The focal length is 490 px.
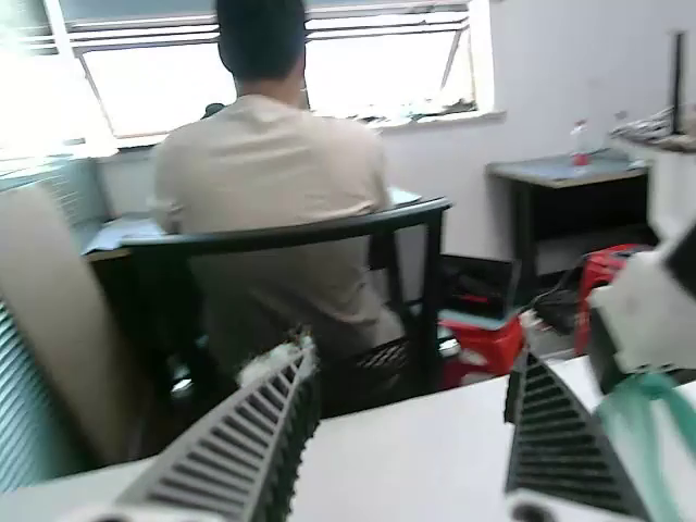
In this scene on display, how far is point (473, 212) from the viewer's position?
2.508 metres

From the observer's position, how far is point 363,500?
0.432m

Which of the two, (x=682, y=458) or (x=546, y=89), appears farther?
(x=546, y=89)

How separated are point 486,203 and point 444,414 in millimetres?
2128

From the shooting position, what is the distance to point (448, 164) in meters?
2.427

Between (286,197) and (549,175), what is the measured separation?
1593mm

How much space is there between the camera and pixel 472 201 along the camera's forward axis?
249.2 centimetres

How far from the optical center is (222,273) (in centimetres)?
72.4

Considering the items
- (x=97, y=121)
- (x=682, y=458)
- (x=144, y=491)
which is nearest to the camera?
(x=144, y=491)

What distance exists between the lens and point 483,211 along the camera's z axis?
2516mm

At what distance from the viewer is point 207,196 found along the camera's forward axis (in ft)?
2.491

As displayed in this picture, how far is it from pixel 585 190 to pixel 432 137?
2.482ft

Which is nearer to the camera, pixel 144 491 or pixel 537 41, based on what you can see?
pixel 144 491

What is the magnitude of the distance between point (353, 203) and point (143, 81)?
157.5 cm

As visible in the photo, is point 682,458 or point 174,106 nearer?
point 682,458

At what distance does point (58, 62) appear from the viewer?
183.7cm

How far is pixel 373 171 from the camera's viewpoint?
81.6cm

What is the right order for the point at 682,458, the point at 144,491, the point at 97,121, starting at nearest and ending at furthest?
the point at 144,491 → the point at 682,458 → the point at 97,121

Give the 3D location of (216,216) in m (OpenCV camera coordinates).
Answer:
(-0.203, -0.073, 0.762)

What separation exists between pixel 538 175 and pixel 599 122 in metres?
0.721

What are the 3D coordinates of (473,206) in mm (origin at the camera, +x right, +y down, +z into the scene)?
(639, -294, 2500)

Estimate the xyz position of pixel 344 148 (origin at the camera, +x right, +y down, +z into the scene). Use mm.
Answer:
(-6, -184, 784)

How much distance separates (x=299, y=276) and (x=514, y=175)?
5.698ft
